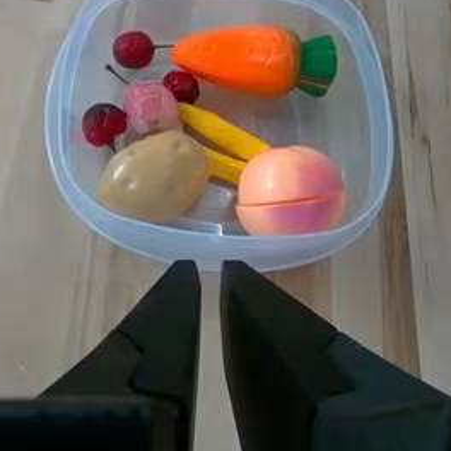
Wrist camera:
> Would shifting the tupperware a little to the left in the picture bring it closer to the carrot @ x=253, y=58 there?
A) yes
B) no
B
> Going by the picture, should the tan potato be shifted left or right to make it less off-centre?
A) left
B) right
B
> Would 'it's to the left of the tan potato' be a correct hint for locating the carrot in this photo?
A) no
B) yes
A
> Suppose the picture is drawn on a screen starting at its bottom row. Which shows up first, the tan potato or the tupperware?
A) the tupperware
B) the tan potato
B
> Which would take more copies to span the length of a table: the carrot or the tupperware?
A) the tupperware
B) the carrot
B
